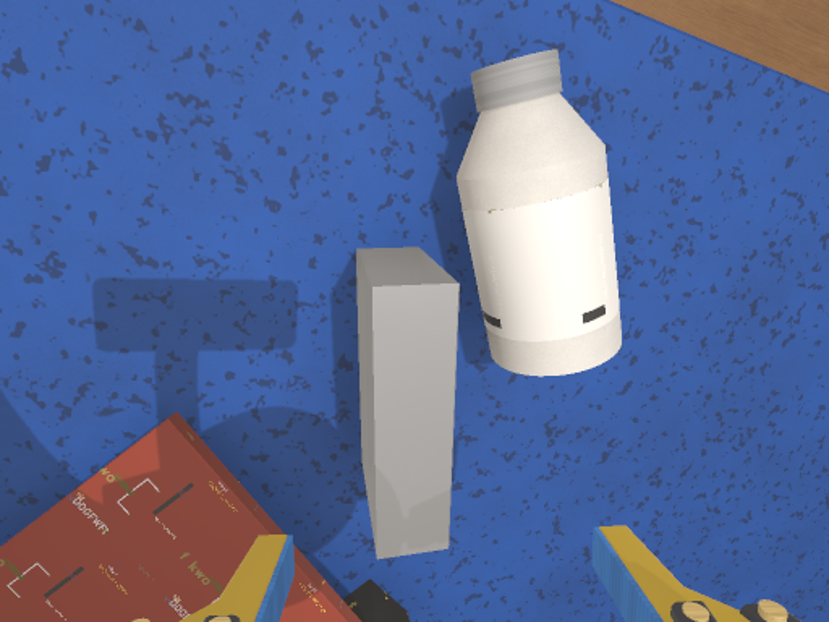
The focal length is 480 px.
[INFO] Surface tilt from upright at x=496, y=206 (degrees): 40
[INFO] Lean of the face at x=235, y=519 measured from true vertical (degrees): 76
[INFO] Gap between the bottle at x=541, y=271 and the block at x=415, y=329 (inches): 0.6
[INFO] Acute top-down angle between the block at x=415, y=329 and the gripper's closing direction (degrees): 89
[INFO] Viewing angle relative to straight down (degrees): 21
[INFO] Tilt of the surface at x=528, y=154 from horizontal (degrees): 38
